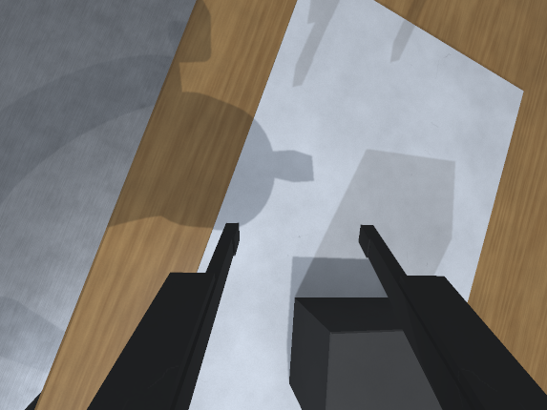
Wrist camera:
### Determine the distance from the box near (355,358) to point (526,367).
0.245 m.

### The box near (355,358) closer than 0.4 m to the lens?
Yes.

### Compare point (544,280) with point (290,121): which one is closer to the camera?
Point (290,121).

### What is the Euclidean distance between point (544,280) and point (262,59)?
0.343 m.

### Of point (526,367) and point (180,237), which sits deeper in the scene?
Point (526,367).

### Depth estimate for point (532,263), please.
0.277 m.

### How far from the camera would you say point (453,213) is?
0.256 m.

### Tell me how far into the scene point (262,59) sits, measured from the camera.
0.223 m.

